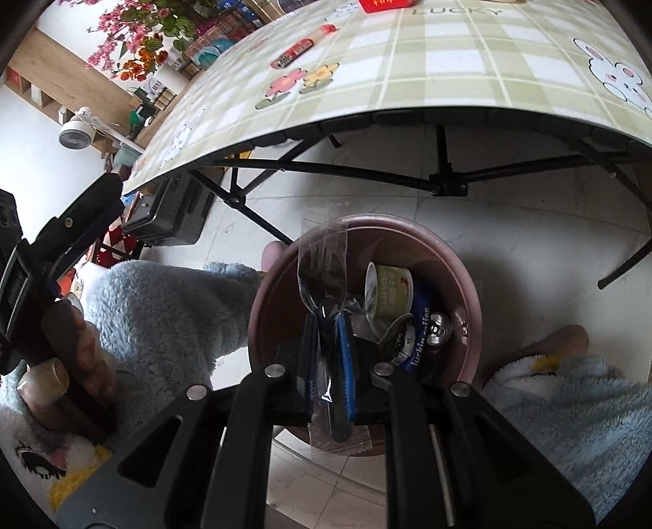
In terms of depth, which comes first from the camera: the black case or the point at (501, 84)?
Answer: The point at (501, 84) is closer to the camera.
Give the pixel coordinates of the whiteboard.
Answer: I don't see a whiteboard.
How far back from the lens is the point at (191, 366)?
Answer: The camera is 26.1 centimetres from the point at (191, 366).
Are the camera and the point at (492, 85) less than 4.5 centimetres apart?
Answer: No.
